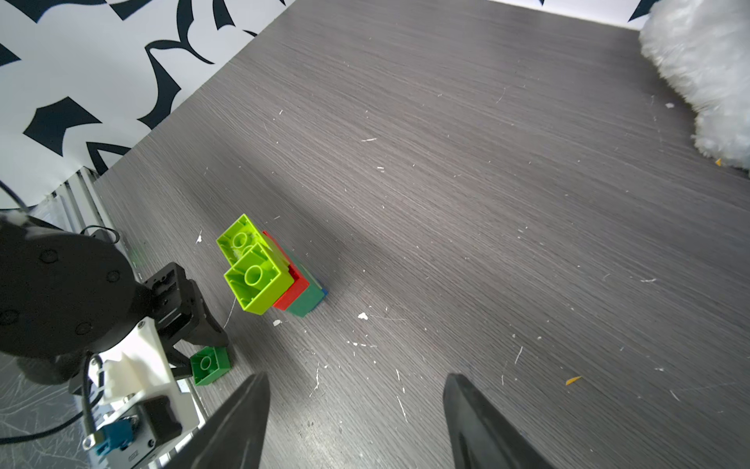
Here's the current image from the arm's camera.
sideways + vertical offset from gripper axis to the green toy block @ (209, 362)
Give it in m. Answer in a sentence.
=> Move the gripper 0.174 m to the left and 0.165 m down.
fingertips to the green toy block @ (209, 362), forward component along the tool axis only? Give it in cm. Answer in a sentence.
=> The approach-axis offset between the TCP and the green toy block @ (209, 362) is 14.4 cm.
